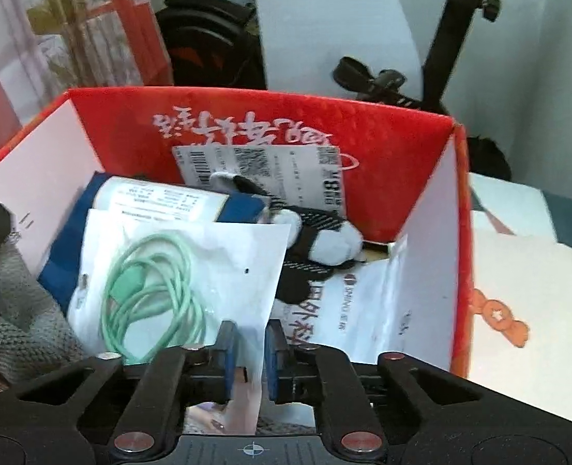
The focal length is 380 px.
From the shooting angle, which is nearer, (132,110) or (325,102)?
(325,102)

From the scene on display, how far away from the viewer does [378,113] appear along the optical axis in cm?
22.0

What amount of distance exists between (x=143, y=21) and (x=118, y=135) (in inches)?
21.92

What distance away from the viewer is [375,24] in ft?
2.388

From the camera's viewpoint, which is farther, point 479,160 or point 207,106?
point 479,160

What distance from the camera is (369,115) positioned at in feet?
0.733

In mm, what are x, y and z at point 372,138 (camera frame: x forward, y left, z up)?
(234, -55, 58)

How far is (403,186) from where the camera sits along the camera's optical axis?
0.251 metres

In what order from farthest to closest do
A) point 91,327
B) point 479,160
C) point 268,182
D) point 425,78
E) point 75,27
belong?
point 479,160 > point 425,78 > point 75,27 > point 268,182 > point 91,327

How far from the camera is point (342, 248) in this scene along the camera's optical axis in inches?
10.18

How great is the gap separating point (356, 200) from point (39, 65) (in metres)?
0.571

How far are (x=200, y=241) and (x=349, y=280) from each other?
109mm

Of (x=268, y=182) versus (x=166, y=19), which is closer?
(x=268, y=182)

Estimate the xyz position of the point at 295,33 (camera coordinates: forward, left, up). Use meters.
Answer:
(0.704, -0.027, 0.397)

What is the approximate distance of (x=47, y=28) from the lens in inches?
19.36

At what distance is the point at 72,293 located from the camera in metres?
0.236

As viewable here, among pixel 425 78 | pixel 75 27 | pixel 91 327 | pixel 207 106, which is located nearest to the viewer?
pixel 91 327

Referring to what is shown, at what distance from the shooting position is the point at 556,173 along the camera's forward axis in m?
0.670

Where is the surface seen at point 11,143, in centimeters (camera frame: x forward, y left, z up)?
(23.5, 20.7, 7.0)

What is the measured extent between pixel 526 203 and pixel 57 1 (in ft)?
2.437

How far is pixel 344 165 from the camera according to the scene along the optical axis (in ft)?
0.832

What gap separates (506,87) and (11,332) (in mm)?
1204

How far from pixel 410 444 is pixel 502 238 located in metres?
0.315
